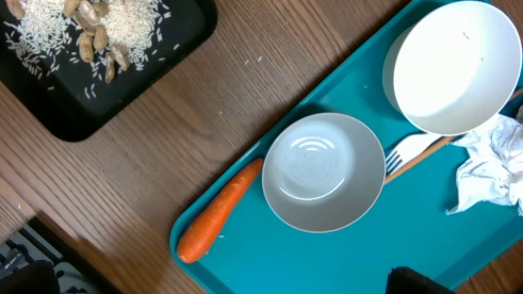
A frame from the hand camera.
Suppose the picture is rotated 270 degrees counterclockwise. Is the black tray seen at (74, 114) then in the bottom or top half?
top

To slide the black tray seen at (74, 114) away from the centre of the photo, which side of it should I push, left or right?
right

